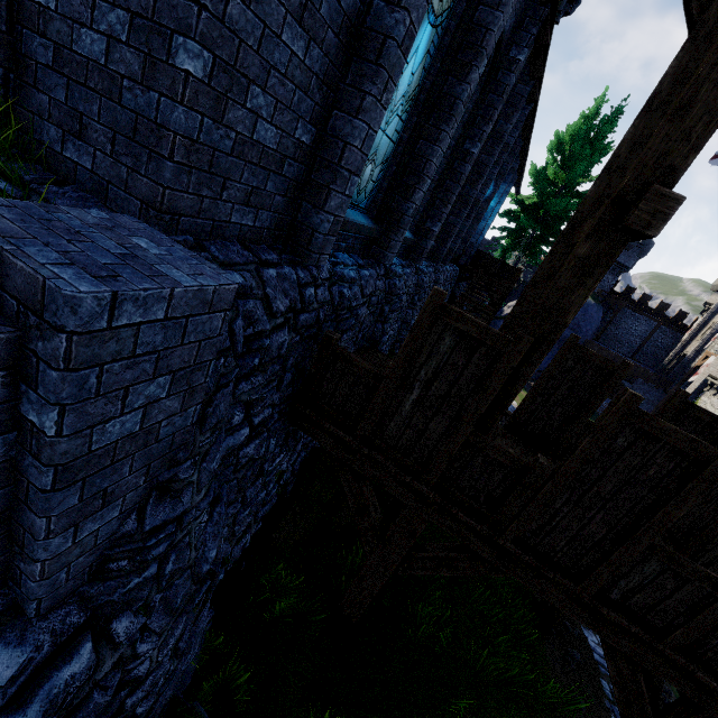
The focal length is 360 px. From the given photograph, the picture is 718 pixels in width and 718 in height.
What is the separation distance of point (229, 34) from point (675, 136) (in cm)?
356

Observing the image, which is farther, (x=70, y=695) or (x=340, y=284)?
(x=340, y=284)

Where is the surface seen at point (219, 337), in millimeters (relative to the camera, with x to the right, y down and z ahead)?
(-907, -142, 2330)

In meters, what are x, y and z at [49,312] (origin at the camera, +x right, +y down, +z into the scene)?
(-1.23, -0.18, 1.42)

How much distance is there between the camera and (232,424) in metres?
3.66

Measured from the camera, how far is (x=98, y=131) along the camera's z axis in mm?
2783

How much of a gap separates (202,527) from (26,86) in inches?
158

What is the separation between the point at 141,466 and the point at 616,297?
163 ft

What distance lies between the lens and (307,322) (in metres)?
4.50

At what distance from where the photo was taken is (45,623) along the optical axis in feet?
7.43

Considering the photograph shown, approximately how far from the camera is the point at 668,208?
9.34 ft

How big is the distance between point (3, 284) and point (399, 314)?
29.3 ft

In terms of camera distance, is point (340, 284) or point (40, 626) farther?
point (340, 284)

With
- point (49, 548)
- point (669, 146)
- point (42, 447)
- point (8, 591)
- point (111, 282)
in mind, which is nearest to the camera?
point (111, 282)

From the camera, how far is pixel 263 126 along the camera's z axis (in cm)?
318

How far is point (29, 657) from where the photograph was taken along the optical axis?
2.14 metres

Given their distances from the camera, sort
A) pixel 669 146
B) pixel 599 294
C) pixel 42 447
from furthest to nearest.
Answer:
pixel 599 294, pixel 669 146, pixel 42 447

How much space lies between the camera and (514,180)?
20.4 m

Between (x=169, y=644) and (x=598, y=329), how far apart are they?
5101 centimetres

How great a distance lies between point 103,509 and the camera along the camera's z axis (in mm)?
2230

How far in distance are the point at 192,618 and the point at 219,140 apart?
453cm

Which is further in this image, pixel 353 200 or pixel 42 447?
pixel 353 200

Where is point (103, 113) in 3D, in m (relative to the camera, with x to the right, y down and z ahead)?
(-1.94, -1.86, 2.72)
